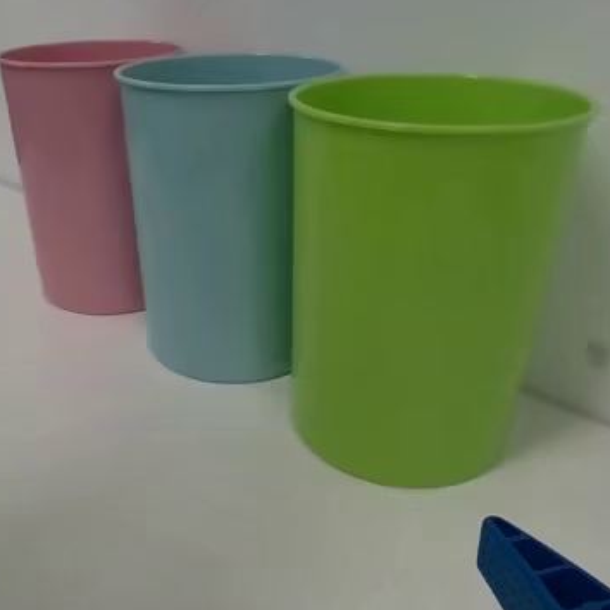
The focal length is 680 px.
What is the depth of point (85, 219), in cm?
57.3
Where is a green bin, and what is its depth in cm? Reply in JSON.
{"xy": [423, 247], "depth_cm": 34.6}
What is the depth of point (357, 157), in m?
0.34
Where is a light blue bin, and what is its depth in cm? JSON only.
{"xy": [211, 162], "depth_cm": 43.7}
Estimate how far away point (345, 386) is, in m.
0.41
